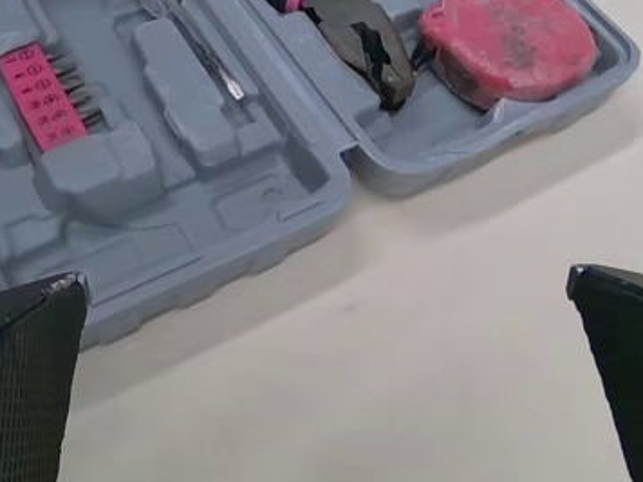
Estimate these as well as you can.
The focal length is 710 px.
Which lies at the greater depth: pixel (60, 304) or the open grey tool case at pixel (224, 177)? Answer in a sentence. Ranking pixel (60, 304) and the open grey tool case at pixel (224, 177) by depth, the farther comes out as the open grey tool case at pixel (224, 177).
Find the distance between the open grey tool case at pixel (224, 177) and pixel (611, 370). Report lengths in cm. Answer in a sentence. distance from the open grey tool case at pixel (224, 177) to pixel (611, 370) is roughly 15.9 centimetres
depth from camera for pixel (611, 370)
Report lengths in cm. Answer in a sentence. The image puts pixel (611, 370) at a depth of 9.6 centimetres.
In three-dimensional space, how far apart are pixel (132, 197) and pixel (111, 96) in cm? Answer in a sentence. The distance of pixel (132, 197) from pixel (111, 96) is about 4.6 centimetres.
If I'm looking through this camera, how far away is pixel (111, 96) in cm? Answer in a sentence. The distance between the lens and pixel (111, 96) is 24.3 centimetres.
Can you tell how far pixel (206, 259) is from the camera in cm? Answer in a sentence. Relative to the camera, pixel (206, 259) sits at a depth of 20.9 centimetres.
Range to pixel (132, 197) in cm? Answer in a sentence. Pixel (132, 197) is at a depth of 22.0 centimetres.
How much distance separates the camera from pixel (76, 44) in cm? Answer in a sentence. Along the camera's viewing axis, pixel (76, 44) is 25.4 centimetres out.
